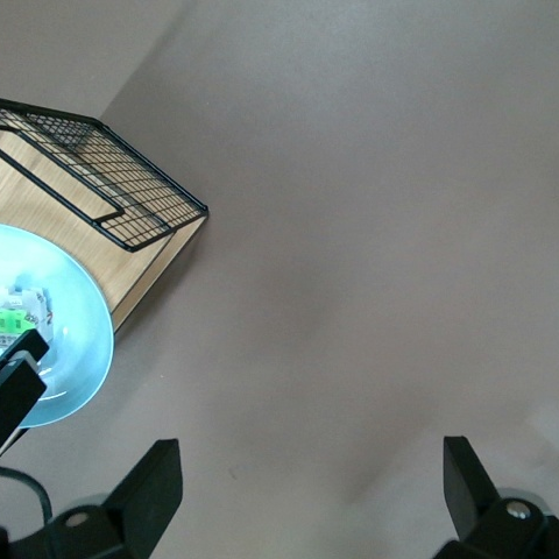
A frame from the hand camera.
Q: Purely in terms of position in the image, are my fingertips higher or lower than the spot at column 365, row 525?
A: The fingertips are higher in the image.
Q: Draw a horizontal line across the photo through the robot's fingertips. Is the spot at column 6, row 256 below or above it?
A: In the photo, the spot at column 6, row 256 is above the robot's fingertips.
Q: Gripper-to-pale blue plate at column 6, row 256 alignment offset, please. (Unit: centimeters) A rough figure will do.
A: That's 27 cm left and 6 cm up.
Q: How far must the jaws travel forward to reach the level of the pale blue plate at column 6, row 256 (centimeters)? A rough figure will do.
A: Close to 22 cm.
